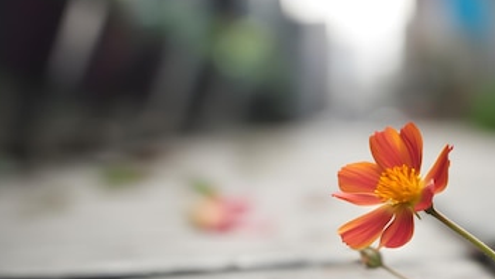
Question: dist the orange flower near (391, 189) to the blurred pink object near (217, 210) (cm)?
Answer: 41.4

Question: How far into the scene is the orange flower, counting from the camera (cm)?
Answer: 46.1

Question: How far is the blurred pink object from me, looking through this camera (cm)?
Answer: 86.5

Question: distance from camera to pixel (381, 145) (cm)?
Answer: 46.2

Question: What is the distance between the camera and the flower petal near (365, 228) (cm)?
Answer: 46.4

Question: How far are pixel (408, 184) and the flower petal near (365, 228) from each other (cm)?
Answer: 2.3

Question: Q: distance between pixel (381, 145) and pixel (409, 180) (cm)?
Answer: 1.7

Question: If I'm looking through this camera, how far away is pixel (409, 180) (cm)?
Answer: 45.8

